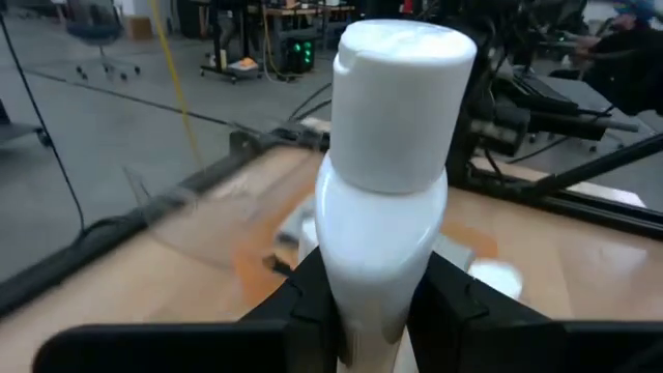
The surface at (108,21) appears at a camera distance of 383.7 cm.
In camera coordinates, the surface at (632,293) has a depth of 42.3 cm.
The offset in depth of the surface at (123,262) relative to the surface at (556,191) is -17.6 cm.
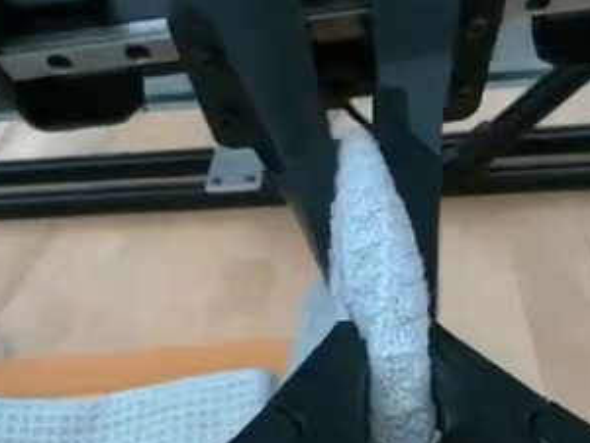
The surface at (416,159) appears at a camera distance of 14.0 cm.
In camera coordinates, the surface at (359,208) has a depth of 11.1 cm.
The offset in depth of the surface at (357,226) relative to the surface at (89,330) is -35.2 cm.
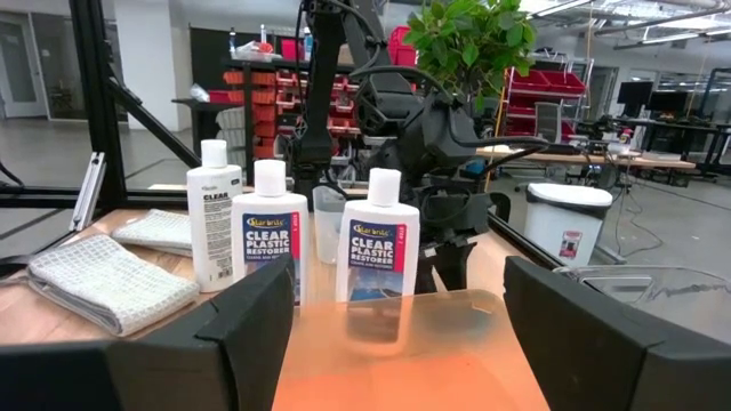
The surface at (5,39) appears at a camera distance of 429.6 cm.
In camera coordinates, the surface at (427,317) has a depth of 34.6 cm.
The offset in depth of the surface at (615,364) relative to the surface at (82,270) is -36.1 cm.
